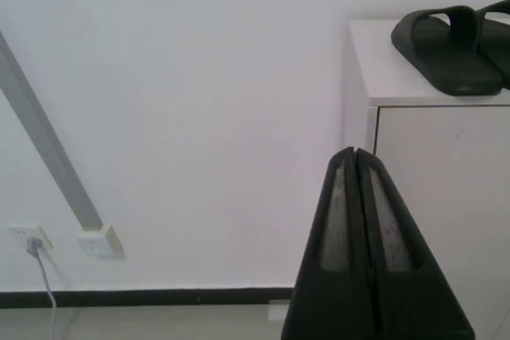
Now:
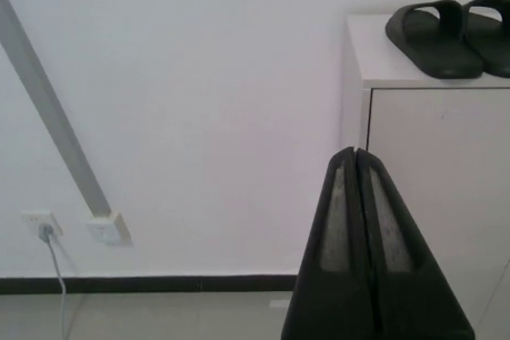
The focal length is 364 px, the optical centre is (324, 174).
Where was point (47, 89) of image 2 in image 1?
[30, 99]
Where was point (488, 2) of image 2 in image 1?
[504, 8]
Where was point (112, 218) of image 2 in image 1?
[104, 231]
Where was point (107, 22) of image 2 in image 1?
[92, 28]
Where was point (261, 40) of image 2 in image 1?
[258, 47]
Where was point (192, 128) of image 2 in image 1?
[186, 139]
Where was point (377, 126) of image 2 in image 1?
[383, 146]
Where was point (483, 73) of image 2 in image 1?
[503, 89]
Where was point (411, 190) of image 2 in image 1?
[420, 213]
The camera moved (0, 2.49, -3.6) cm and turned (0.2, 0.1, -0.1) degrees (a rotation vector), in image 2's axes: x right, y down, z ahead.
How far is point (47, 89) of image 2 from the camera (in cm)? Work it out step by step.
Same point in image 1: (30, 99)
Lens distortion: small
With the camera's turn undone = (30, 99) rotated by (-0.2, -0.1, 0.1) degrees = (29, 100)
Disparity in x = 29 − 47 = -18 px
Pixels from centre = 29 − 324 = -295 px
Depth = (focal length × move right − pixels from centre × move ahead) / disparity = (364 × 0 − (-295) × (-3.6)) / (-18) = (0 − 1062) / (-18) = -1062 / (-18) = 59.0 cm
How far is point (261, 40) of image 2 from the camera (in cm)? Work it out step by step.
Same point in image 1: (258, 47)
Lens distortion: small
With the camera's turn undone = (258, 47) rotated by (-0.2, -0.1, 0.1) degrees = (258, 48)
Disparity in y = 48 − 40 = 8 px, too small to triangulate
Depth by eye ≈ 57.2 cm
